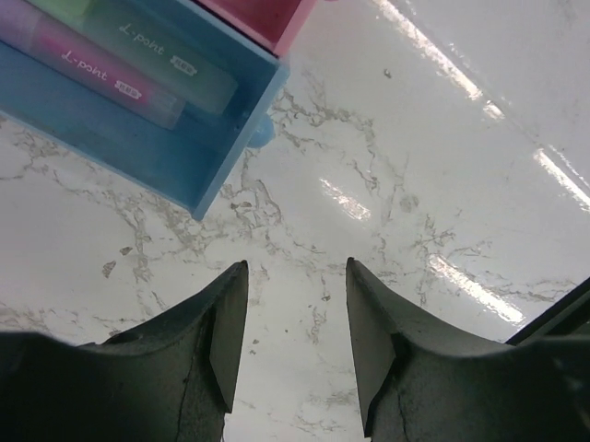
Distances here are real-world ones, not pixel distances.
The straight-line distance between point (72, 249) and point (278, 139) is 0.16 meters.
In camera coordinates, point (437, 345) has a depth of 0.07 meters.
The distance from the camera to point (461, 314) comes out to 0.30 meters.
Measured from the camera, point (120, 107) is 0.18 meters away.
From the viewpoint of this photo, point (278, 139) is 0.22 meters away.
